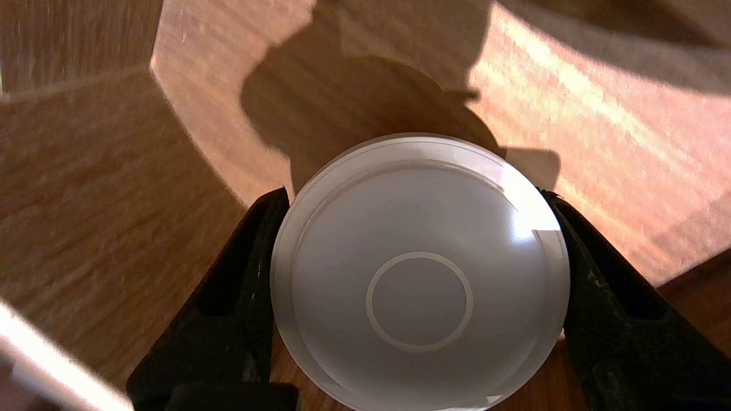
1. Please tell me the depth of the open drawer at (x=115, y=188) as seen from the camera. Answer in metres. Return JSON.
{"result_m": 0.149}
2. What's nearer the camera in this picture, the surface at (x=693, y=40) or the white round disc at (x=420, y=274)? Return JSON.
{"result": "white round disc at (x=420, y=274)"}
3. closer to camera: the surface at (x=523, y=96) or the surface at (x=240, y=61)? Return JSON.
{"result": "surface at (x=523, y=96)"}
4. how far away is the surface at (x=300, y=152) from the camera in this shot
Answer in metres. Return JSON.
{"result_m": 0.176}
